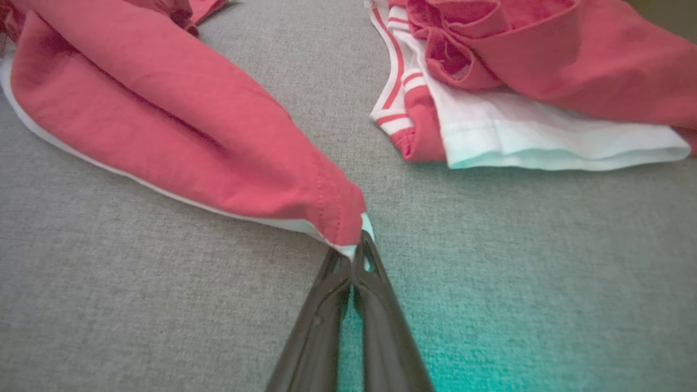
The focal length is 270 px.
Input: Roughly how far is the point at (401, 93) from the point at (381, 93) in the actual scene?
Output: The distance is about 1.3 centimeters.
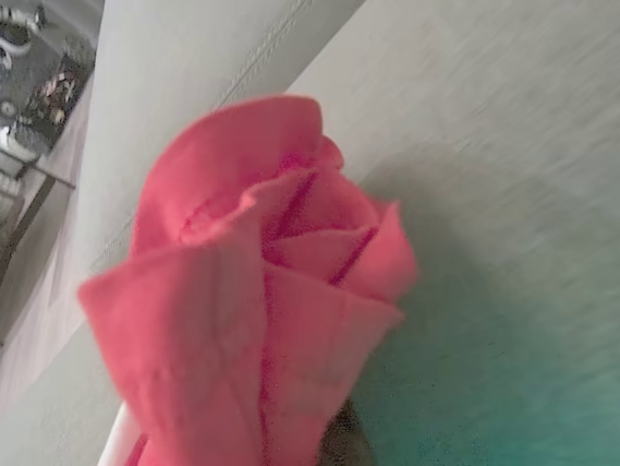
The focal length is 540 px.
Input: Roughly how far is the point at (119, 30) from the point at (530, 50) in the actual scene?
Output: The distance is about 72.2 centimeters.
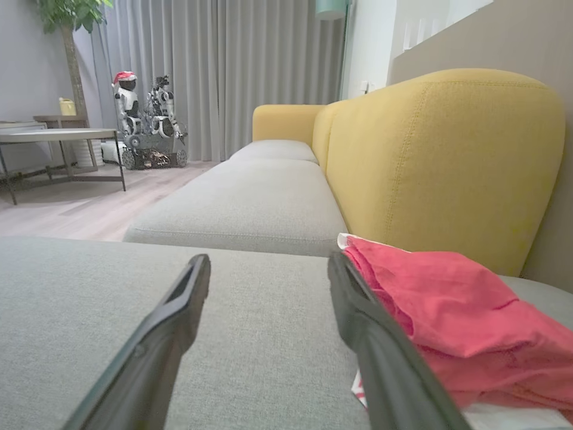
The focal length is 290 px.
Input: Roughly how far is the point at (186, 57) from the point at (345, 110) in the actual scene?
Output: The distance is about 308.2 centimeters.
